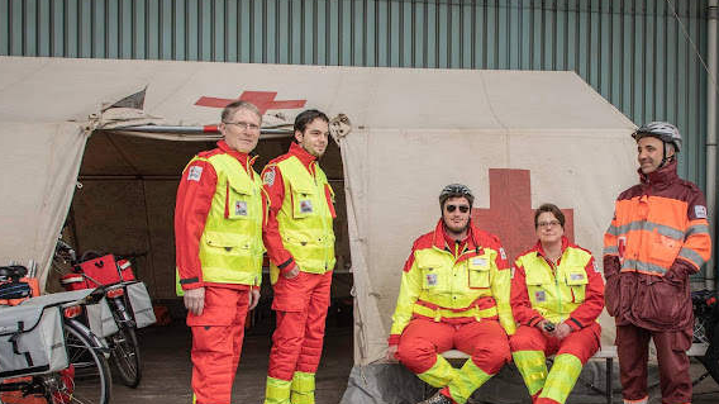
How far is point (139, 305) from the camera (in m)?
4.594
